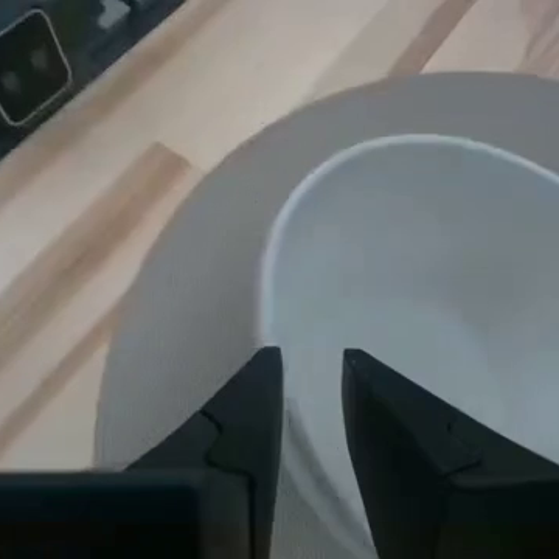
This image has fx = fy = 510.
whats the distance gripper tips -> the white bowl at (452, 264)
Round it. About 4 in.
